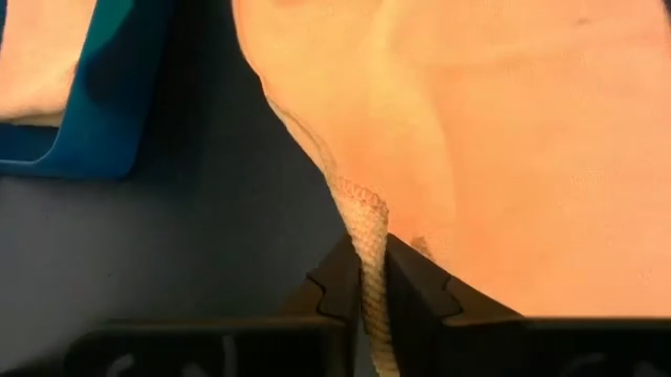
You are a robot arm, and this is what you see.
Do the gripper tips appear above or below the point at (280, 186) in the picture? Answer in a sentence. In the picture, the gripper tips are below the point at (280, 186).
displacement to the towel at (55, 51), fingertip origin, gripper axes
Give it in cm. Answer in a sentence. For the jaws to reach the towel at (55, 51), they need to travel 23.4 cm left, 6.9 cm up and 19.0 cm forward.
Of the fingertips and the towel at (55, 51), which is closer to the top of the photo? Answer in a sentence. The towel at (55, 51) is nearer the top of the photo than the fingertips.
